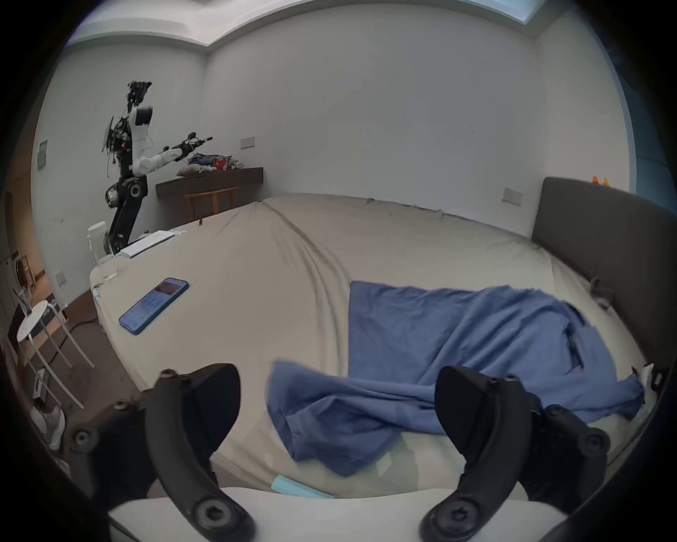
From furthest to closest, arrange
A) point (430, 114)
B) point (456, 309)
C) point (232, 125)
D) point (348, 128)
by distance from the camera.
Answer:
point (232, 125) > point (348, 128) > point (430, 114) > point (456, 309)

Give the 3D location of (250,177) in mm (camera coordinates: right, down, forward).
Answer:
(-717, -767, 1417)

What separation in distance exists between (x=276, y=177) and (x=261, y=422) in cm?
172.5

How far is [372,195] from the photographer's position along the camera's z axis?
1.373 meters

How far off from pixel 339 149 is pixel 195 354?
1.483 m

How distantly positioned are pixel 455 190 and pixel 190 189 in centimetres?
188.3

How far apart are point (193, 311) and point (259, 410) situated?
21.7 centimetres

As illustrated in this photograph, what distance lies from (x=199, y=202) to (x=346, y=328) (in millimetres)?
1584

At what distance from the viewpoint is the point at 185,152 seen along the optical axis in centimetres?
89.7

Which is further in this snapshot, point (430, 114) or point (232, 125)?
point (232, 125)

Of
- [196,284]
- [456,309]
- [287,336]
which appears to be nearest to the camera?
[287,336]

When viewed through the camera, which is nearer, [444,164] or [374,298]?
[374,298]

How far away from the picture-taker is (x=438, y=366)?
0.213m

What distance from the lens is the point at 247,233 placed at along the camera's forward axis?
624 mm

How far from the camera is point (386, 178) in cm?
128.8

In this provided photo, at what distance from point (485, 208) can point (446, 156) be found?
0.458 m

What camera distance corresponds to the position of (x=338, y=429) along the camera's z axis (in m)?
0.147

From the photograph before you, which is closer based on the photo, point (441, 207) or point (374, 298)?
point (374, 298)

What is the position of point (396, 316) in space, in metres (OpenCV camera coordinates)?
(0.091, 0.070, 0.303)

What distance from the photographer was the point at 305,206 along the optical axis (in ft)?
3.373

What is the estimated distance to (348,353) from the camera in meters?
0.240

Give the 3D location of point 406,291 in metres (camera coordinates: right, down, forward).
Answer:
(0.128, 0.036, 0.364)

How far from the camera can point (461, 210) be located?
1211 millimetres
